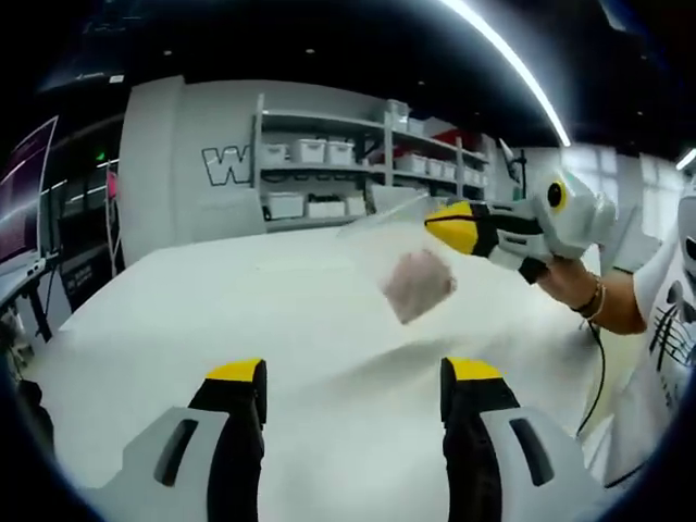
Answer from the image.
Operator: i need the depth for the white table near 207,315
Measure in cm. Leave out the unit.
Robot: 31.4
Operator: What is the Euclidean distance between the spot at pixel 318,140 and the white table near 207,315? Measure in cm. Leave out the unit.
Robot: 235.2
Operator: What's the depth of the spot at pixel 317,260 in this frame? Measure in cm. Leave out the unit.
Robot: 62.9
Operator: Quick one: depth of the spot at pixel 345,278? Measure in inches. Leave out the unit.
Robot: 19.0
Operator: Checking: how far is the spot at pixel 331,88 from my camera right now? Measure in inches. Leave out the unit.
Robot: 106.2
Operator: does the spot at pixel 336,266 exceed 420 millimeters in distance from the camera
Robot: yes
